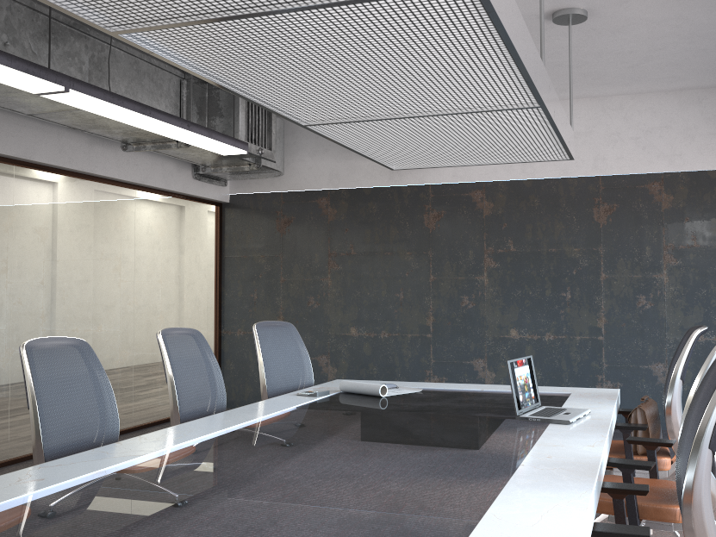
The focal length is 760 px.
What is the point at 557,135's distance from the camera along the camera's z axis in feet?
14.9

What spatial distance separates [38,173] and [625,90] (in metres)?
5.51

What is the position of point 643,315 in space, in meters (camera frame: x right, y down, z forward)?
(2.84, 0.47, 7.51)

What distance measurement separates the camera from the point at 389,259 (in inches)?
333

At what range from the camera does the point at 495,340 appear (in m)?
8.02

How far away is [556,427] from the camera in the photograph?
3399 mm

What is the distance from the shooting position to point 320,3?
2.48 m

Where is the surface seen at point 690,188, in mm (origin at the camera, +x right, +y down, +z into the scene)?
(3274, -789, 7377)

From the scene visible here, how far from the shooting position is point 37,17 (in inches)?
200

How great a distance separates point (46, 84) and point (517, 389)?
9.45ft

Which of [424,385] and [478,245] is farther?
[478,245]

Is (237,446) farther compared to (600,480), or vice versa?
(237,446)

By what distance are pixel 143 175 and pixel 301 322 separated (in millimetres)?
2436

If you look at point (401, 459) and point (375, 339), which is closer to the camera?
point (401, 459)

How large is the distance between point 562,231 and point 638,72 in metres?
1.76

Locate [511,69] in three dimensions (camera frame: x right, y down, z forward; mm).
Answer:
(661, -858, 3254)

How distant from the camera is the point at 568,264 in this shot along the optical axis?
7775mm

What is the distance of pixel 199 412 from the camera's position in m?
4.22

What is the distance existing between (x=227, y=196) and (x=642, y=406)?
6123mm

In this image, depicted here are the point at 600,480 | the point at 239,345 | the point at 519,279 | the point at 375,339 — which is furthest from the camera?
the point at 239,345

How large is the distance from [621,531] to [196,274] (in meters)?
7.05

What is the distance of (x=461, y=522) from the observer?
2020 millimetres

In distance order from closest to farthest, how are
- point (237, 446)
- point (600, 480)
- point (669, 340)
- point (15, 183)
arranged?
point (600, 480) → point (237, 446) → point (15, 183) → point (669, 340)
